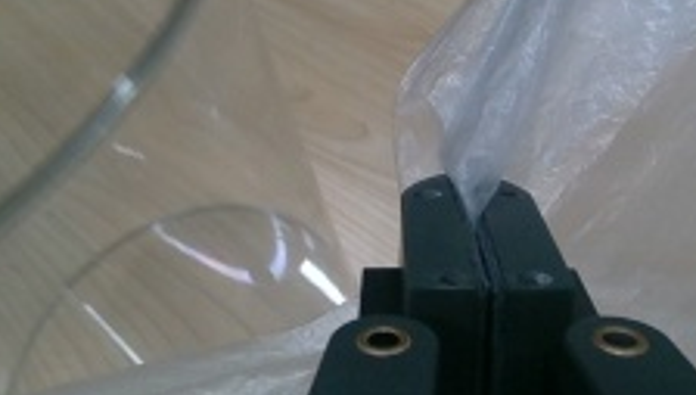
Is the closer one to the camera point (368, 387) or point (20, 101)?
point (368, 387)

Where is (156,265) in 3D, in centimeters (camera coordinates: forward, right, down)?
(29.1, -7.9, 2.9)

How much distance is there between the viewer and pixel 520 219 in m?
0.096

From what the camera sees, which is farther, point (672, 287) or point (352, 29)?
point (352, 29)

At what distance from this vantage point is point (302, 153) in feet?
1.006

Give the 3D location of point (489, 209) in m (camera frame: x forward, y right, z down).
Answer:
(0.103, 0.022, 0.002)

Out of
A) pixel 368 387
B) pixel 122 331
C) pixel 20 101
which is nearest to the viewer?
pixel 368 387

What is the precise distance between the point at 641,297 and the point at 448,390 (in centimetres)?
16.0

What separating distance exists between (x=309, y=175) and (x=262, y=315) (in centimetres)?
6.7

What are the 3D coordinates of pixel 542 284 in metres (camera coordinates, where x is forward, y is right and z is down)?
(0.077, 0.023, 0.010)

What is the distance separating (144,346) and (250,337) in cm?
4.3

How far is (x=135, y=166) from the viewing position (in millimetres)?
332

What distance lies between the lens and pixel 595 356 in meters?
0.067

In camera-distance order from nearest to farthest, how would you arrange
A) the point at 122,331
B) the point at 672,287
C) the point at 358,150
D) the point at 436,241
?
the point at 436,241, the point at 672,287, the point at 122,331, the point at 358,150

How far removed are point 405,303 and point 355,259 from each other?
0.186 meters

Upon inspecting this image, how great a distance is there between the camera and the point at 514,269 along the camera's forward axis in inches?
3.19

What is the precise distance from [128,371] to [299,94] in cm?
14.7

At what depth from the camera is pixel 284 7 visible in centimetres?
37.9

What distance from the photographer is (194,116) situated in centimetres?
34.2

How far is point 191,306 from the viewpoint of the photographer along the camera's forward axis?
0.274 m

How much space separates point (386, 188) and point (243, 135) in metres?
0.082

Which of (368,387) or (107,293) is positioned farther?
(107,293)

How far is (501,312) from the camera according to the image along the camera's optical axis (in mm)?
77
